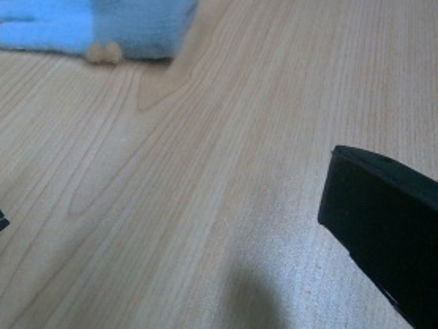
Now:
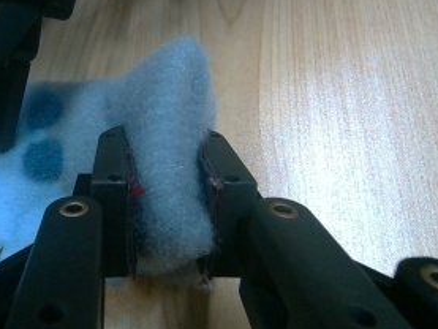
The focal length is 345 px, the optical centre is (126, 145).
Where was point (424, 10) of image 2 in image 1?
[333, 10]
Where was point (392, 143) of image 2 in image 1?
[284, 51]
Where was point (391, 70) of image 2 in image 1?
[301, 26]
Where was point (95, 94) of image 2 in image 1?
out of view
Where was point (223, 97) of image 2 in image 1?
[202, 12]
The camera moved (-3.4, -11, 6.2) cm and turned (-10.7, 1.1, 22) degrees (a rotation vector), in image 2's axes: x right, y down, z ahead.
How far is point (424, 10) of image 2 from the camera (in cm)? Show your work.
Same point in image 1: (333, 10)
Lens distortion: small
Without the rotation = (333, 10) rotated by (10.7, -1.1, -22) degrees = (263, -146)
Disparity in x = 263 − 424 = -161 px
Pixels from centre = 263 − 126 = 137 px
Depth = (focal length × move right − pixels from centre × move ahead) / disparity = (345 × (-3.4) − 137 × 6.2) / (-161) = (-1173 − 849.4) / (-161) = -2022.4 / (-161) = 12.6 cm
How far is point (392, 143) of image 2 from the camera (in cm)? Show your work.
Same point in image 1: (284, 51)
Lens distortion: small
Without the rotation = (284, 51) rotated by (10.7, -1.1, -22) degrees = (227, -78)
Disparity in y = -78 − 143 = -221 px
Pixels from centre = -78 − 145 = -223 px
Depth = (focal length × move down − pixels from centre × move ahead) / disparity = (345 × (-11) − (-223) × 6.2) / (-221) = (-3795 − (-1382.6)) / (-221) = -2412.4 / (-221) = 10.9 cm
